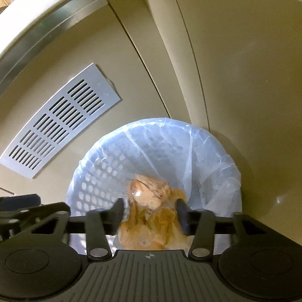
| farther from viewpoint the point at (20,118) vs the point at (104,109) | point at (104,109) |
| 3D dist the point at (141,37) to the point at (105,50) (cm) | 5.4 |
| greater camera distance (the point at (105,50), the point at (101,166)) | point at (101,166) |
